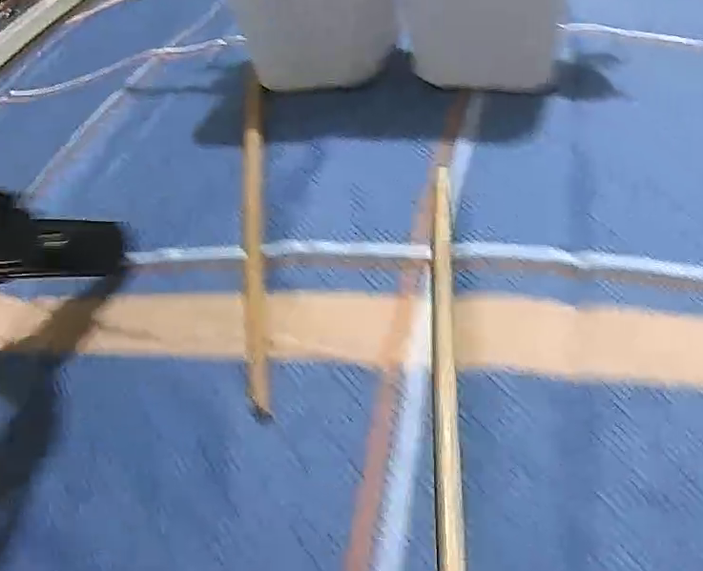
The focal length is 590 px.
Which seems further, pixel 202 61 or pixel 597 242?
pixel 202 61

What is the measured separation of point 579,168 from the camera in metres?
0.21

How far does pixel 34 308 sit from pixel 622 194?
232 millimetres

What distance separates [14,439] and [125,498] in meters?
0.06

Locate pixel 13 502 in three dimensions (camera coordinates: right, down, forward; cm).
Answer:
(-11.4, 6.1, 16.1)

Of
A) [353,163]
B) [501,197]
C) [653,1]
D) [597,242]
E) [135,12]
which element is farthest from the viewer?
[135,12]

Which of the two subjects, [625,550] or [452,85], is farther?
[452,85]

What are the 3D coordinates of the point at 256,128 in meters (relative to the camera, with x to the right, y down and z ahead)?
(-0.046, -0.076, 0.271)

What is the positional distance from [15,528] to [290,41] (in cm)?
23.0

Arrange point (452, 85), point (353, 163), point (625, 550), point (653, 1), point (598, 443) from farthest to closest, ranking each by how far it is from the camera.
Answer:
1. point (653, 1)
2. point (452, 85)
3. point (353, 163)
4. point (598, 443)
5. point (625, 550)

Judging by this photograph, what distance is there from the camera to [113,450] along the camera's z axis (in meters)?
0.16

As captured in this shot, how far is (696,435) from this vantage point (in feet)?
0.42

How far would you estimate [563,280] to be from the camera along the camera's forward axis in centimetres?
17.2

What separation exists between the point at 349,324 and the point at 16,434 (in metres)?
0.12

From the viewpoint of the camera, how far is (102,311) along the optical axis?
0.21 meters

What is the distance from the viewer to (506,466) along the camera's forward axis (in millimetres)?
135

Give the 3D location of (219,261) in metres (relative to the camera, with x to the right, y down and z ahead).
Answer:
(-0.047, -0.010, 0.209)

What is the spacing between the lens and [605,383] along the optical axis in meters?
0.14

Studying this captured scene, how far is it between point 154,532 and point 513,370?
10.8 centimetres

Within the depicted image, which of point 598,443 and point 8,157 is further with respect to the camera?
point 8,157

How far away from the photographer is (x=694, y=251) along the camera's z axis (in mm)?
172

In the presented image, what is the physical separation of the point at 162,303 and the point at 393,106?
0.13m

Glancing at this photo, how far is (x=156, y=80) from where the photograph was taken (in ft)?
1.14
